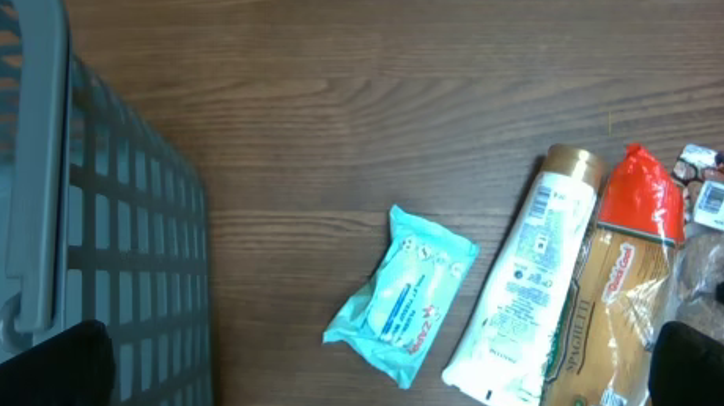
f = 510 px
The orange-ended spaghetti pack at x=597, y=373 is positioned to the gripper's right.
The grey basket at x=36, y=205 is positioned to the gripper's left.
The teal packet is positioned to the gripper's right.
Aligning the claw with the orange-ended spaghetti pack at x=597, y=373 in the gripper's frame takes 6 inches right and 9 inches down.
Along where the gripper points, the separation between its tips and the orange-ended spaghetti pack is 8 inches.
